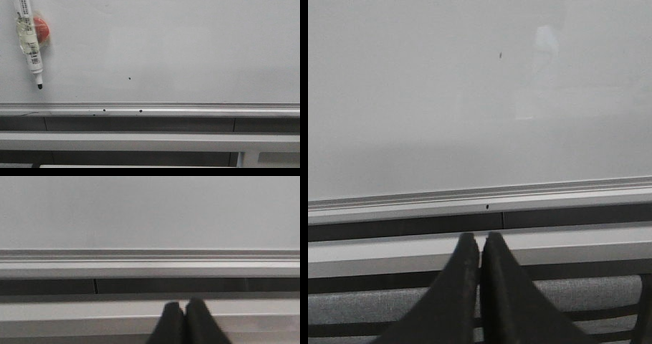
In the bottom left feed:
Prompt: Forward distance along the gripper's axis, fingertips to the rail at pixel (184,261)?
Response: About 9.9 cm.

